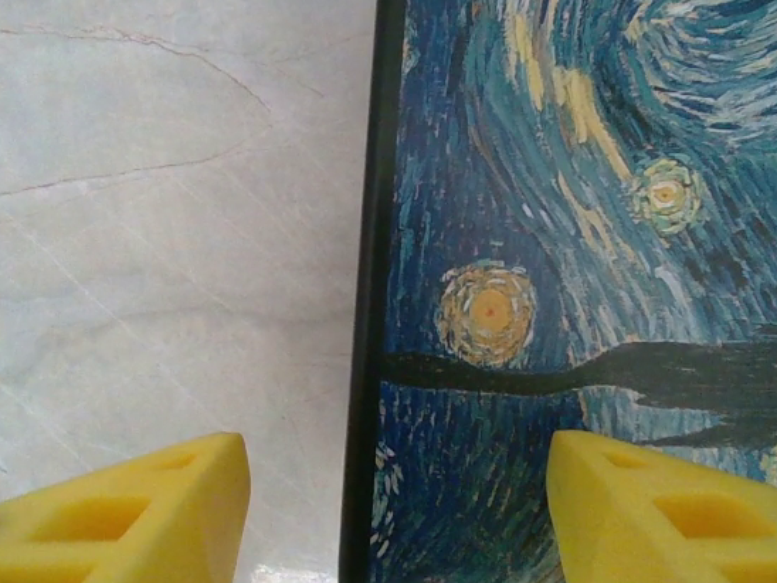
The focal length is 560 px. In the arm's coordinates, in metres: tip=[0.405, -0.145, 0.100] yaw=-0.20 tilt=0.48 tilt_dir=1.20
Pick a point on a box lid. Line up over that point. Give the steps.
Box lid: at (614, 193)
Where the gripper would land: (397, 462)
Error right in the image ≈ 0.035 m
Error up in the image ≈ 0.044 m
Image right, in the arm's axes = (cos(yaw), sin(yaw)) = (cos(-0.20), sin(-0.20)) = (0.980, -0.199)
Image up, in the arm's axes = (-sin(yaw), cos(yaw)) = (0.199, 0.980)
Move = error right × image right + error up × image up = 0.035 × (0.980, -0.199) + 0.044 × (0.199, 0.980) = (0.043, 0.036) m
Goal = tip + move = (0.405, -0.145) + (0.043, 0.036) = (0.448, -0.109) m
Distance to move = √(0.043² + 0.036²) = 0.056 m
Lined up already (within 0.02 m)? 0.056 ≥ 0.02, so no
